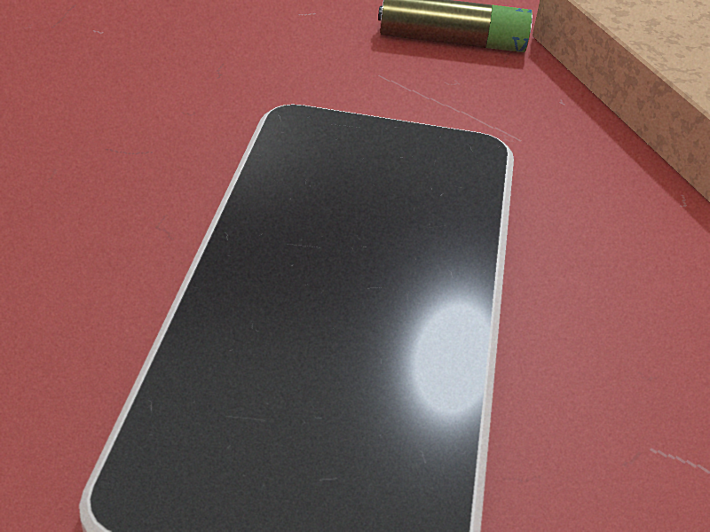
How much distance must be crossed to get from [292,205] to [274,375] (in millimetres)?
58

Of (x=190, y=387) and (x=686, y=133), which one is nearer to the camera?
(x=190, y=387)

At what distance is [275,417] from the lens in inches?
7.38

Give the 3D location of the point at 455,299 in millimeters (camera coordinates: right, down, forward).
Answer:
(23, 8, 217)

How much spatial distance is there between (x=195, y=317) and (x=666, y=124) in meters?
0.15

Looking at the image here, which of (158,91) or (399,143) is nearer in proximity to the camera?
(399,143)

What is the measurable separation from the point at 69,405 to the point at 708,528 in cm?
13.0

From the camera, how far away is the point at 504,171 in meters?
0.26

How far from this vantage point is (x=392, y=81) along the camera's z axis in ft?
1.00

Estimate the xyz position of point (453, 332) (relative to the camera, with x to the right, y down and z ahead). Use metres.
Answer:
(0.022, 0.015, 0.209)

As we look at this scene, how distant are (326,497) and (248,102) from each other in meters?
0.15

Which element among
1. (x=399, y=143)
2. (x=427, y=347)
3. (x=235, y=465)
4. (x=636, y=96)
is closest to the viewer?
(x=235, y=465)

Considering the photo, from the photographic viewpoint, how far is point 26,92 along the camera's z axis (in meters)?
0.28

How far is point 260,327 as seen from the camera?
0.21 m

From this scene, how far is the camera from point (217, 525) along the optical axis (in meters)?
0.17

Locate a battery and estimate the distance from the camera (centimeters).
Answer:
(457, 23), 31.6 centimeters

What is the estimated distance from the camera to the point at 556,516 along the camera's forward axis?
0.18 m

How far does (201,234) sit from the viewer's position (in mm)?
241
